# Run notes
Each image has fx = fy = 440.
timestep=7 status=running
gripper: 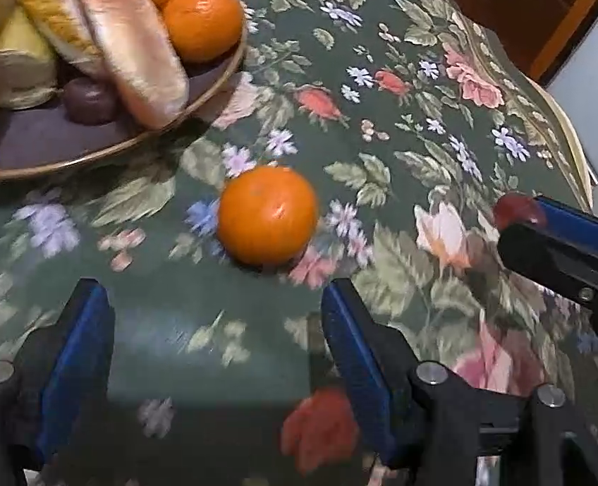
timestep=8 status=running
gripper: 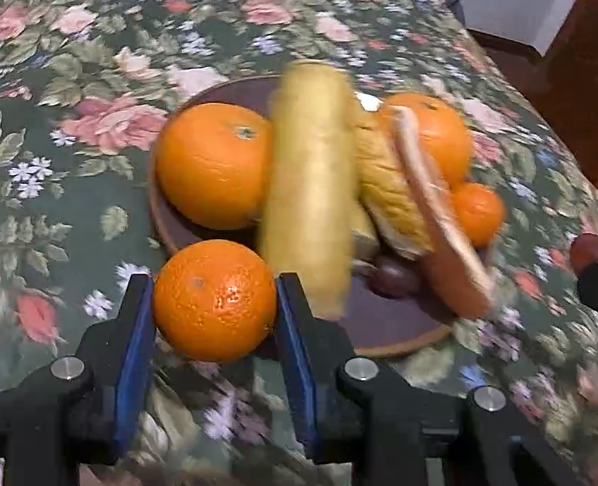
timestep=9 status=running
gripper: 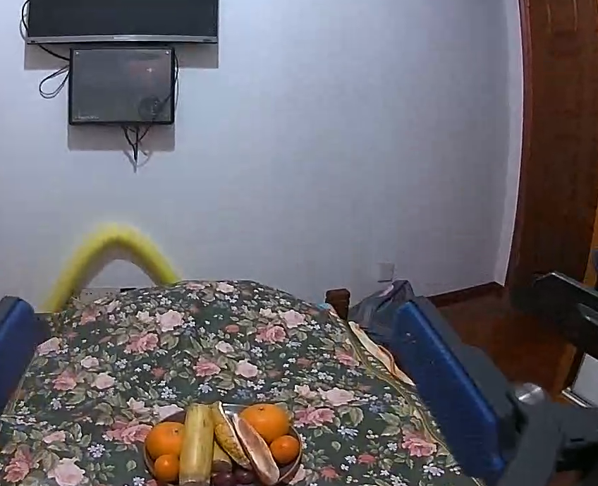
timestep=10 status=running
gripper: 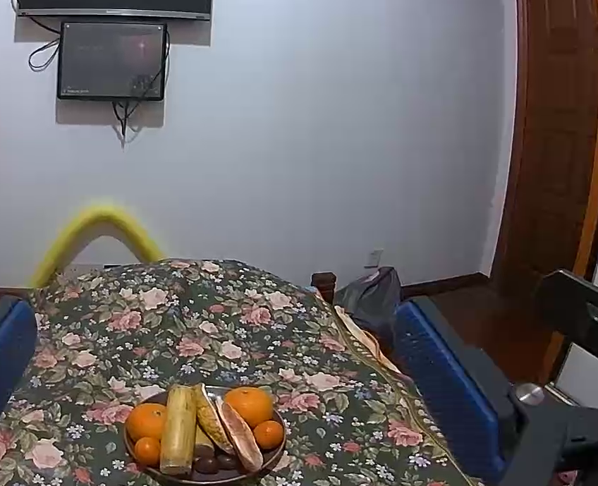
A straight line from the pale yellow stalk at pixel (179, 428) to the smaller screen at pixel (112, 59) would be 133.3 centimeters long.
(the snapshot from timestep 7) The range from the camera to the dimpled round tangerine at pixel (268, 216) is 13.5 centimeters.
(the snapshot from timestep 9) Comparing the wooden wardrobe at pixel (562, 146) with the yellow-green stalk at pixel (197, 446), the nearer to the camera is the yellow-green stalk.
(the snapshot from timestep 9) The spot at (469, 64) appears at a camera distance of 203.6 centimeters.
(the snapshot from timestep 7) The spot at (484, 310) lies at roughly 17.0 centimeters from the camera.
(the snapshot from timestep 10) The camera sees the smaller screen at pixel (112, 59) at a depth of 131.7 centimeters.
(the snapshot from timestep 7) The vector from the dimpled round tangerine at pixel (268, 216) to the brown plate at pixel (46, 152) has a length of 8.4 centimeters.
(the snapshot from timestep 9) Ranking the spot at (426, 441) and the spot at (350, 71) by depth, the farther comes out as the spot at (350, 71).
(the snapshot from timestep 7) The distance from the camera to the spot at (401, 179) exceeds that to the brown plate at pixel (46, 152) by 5.3 centimeters.
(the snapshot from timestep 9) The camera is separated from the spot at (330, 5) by 167.3 centimeters.
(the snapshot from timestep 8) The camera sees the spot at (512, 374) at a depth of 20.6 centimeters.
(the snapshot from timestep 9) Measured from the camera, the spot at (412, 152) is 202.0 centimeters away.
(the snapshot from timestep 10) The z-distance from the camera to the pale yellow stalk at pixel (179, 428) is 42.5 centimeters.
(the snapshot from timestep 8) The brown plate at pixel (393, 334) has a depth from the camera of 18.6 centimeters.
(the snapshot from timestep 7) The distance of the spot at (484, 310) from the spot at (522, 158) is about 12.9 centimeters.
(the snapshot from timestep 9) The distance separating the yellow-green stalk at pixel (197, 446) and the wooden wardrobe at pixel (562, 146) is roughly 220.6 centimeters.
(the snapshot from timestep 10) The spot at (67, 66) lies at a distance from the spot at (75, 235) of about 64.8 centimeters.
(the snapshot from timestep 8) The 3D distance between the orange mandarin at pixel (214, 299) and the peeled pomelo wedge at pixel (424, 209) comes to 11.5 centimeters.
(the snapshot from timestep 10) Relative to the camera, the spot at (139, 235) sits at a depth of 161.6 centimeters.
